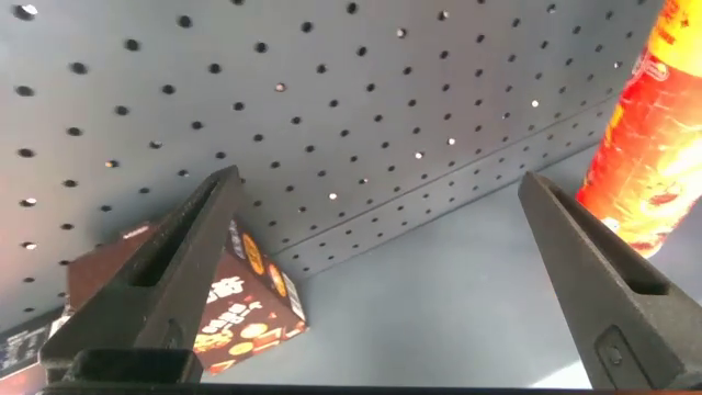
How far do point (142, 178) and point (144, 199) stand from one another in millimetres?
16

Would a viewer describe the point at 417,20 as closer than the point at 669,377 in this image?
No

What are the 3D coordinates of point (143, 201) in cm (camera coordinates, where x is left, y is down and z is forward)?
(12.5, 0.0, 21.4)

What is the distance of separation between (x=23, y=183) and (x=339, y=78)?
0.569 feet

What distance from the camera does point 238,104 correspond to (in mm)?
194

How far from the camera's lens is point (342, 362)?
0.942ft

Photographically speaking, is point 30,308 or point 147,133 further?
point 30,308

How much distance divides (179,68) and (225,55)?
0.02m

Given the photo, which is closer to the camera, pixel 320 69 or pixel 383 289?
pixel 320 69

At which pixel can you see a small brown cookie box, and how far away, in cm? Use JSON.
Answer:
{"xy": [237, 302], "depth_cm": 23.5}

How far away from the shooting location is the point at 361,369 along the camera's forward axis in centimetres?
28.1

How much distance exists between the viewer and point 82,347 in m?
0.07

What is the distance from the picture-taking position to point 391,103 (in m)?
0.23

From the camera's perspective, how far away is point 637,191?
0.717ft

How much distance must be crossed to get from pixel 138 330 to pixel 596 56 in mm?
323

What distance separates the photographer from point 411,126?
25.1 centimetres

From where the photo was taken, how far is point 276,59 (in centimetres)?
18.1

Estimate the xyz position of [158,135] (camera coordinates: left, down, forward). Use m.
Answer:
(0.102, -0.035, 0.188)
